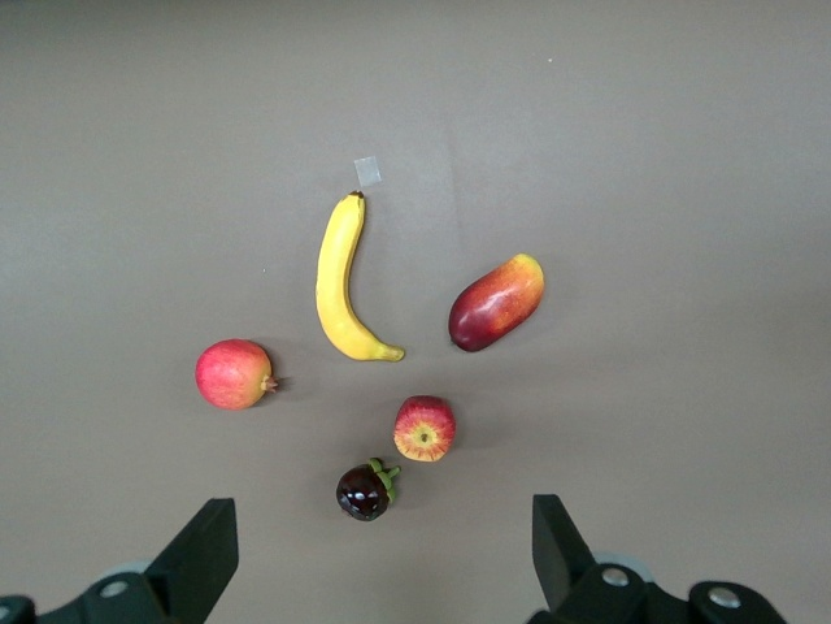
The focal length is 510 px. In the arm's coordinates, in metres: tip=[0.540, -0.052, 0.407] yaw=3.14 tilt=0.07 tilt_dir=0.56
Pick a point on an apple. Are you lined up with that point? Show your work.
Apple: at (425, 423)
Where the gripper would land: (431, 327)
Error right in the picture ≈ -0.006 m
Error up in the picture ≈ -0.092 m
Picture right, in the arm's axes = (cos(yaw), sin(yaw)) = (cos(3.14), sin(3.14)) = (-1.000, 0.002)
Picture up, in the arm's axes = (-sin(yaw), cos(yaw)) = (-0.002, -1.000)
Move = error right × picture right + error up × picture up = -0.006 × (-1.000, 0.002) + (-0.092) × (-0.002, -1.000) = (0.006, 0.092) m
Target = tip + move = (0.540, -0.052) + (0.006, 0.092) = (0.546, 0.040) m
Length of the move = √(0.006² + 0.092²) = 0.092 m
Lined up (within 0.02 m)? 0.092 ≥ 0.02, so no
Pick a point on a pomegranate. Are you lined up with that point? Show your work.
Pomegranate: at (235, 377)
Where the gripper would land: (431, 327)
Error right in the picture ≈ -0.204 m
Error up in the picture ≈ -0.041 m
Picture right, in the arm's axes = (cos(yaw), sin(yaw)) = (cos(3.14), sin(3.14)) = (-1.000, 0.002)
Picture up, in the arm's axes = (-sin(yaw), cos(yaw)) = (-0.002, -1.000)
Move = error right × picture right + error up × picture up = -0.204 × (-1.000, 0.002) + (-0.041) × (-0.002, -1.000) = (0.204, 0.041) m
Target = tip + move = (0.540, -0.052) + (0.204, 0.041) = (0.744, -0.011) m
Length of the move = √(0.204² + 0.041²) = 0.208 m
Lined up (within 0.02 m)? 0.208 ≥ 0.02, so no
